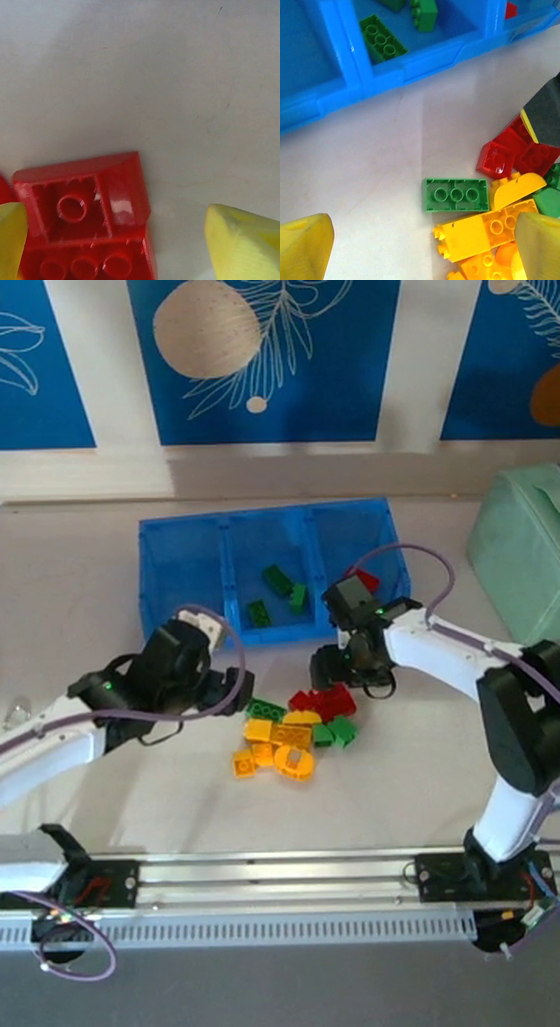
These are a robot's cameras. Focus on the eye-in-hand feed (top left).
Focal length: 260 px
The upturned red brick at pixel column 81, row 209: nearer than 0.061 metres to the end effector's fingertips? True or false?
True
